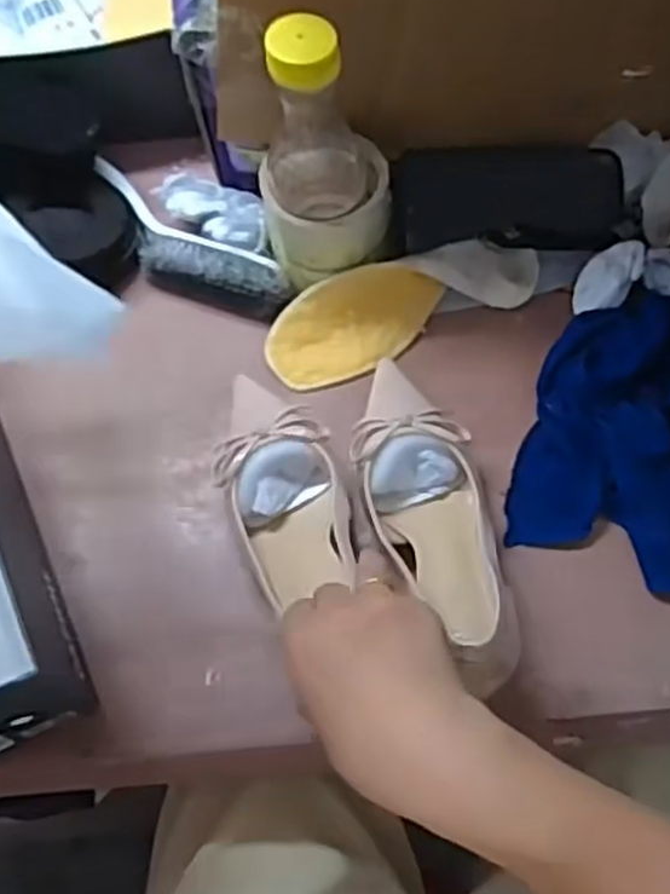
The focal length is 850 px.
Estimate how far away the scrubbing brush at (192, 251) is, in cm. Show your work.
Edges: (94, 171), (288, 288)
Real size across the view ~ 16.4 cm
Apparent size = sqrt((288 - 94)**2 + (288 - 171)**2) = 227 px
Distance = focal length * real size / apparent size = 850 * 16.4 / 227 = 61.4 cm
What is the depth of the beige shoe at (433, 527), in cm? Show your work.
Edges: (385, 359), (482, 697)
Real size across the view ~ 21.4 cm
Apparent size = sqrt((482 - 385)**2 + (697 - 359)**2) = 352 px
Distance = focal length * real size / apparent size = 850 * 21.4 / 352 = 51.7 cm
